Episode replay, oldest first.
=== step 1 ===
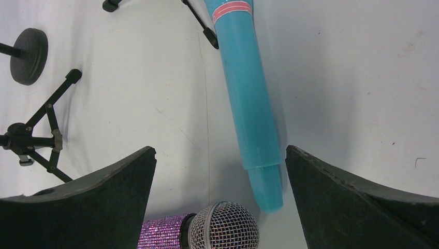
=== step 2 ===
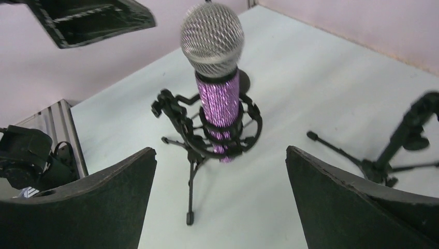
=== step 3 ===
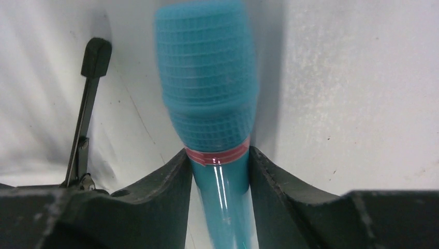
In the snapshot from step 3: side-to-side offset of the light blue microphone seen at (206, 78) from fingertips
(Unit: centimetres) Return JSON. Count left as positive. {"left_cm": 0.5}
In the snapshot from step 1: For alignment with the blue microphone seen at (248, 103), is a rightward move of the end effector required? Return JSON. {"result": true}
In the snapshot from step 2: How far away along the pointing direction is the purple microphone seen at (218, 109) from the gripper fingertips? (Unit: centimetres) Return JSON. {"result_cm": 7.5}
